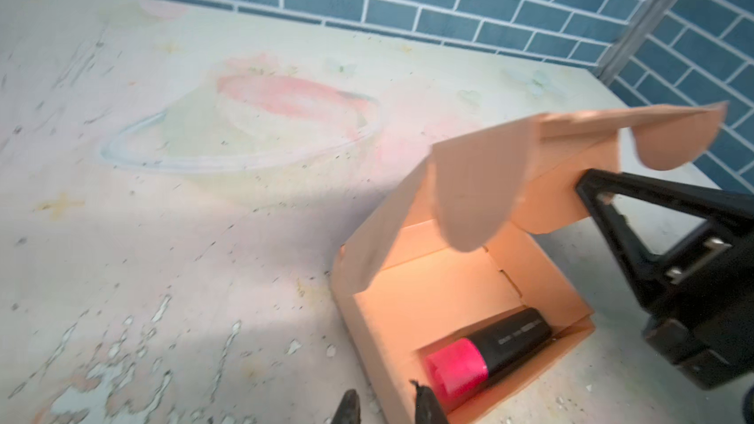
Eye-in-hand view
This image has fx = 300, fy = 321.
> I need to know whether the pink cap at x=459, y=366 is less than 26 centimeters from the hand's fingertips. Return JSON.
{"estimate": true}
